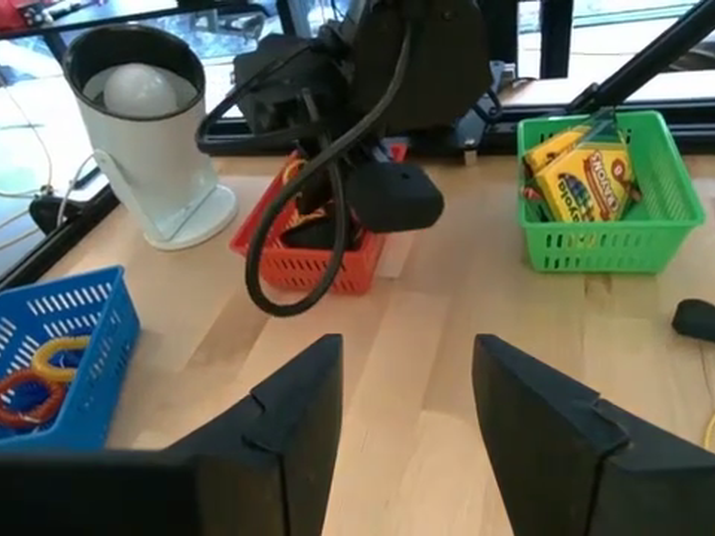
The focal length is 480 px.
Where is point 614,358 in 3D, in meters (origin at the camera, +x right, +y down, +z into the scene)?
(0.164, 0.058, 0.304)

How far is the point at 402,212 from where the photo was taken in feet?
0.96

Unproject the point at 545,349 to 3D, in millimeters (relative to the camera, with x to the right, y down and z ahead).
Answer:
(126, 54, 319)

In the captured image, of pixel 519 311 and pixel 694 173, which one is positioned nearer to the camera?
pixel 519 311

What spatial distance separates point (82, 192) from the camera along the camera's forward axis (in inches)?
22.70

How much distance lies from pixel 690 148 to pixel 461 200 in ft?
0.70

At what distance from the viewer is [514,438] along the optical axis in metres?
0.08

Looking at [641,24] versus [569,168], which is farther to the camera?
[641,24]

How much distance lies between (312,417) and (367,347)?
0.927ft

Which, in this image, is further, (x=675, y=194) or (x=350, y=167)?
(x=675, y=194)

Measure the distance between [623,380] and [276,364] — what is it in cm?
23.3

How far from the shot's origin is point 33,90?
12.882ft

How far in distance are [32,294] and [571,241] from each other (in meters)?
0.43

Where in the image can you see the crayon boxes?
(581, 161)

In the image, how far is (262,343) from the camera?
1.235 ft

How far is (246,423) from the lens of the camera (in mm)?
65

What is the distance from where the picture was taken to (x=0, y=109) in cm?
372.3

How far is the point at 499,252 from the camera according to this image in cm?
39.6
